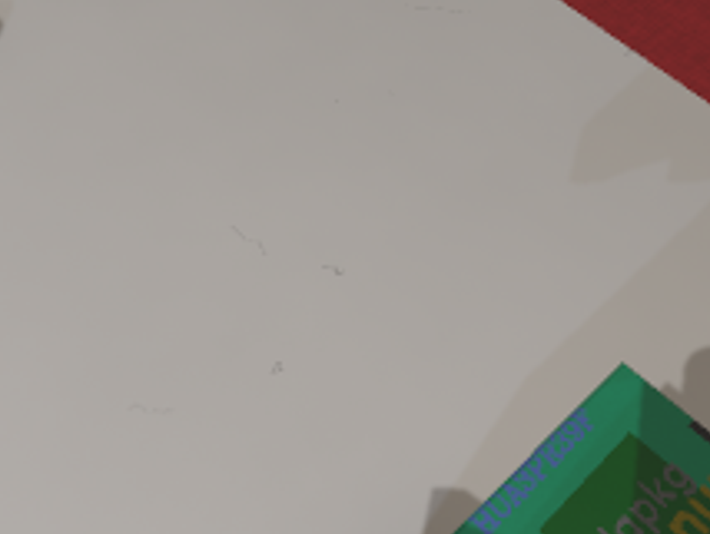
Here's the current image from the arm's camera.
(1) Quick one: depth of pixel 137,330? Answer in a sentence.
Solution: In this image, the depth of pixel 137,330 is roughly 0.288 m.
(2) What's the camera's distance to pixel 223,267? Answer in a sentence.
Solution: The range from the camera to pixel 223,267 is 0.305 m.
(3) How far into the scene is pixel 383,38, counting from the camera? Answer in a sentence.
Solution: Relative to the camera, pixel 383,38 sits at a depth of 0.372 m.
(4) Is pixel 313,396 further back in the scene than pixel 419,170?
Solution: no
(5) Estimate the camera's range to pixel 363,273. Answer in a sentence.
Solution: The camera is separated from pixel 363,273 by 0.312 m.
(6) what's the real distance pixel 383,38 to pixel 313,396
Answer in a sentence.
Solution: In the real scene, pixel 383,38 and pixel 313,396 are separated by 0.143 m, point to point.
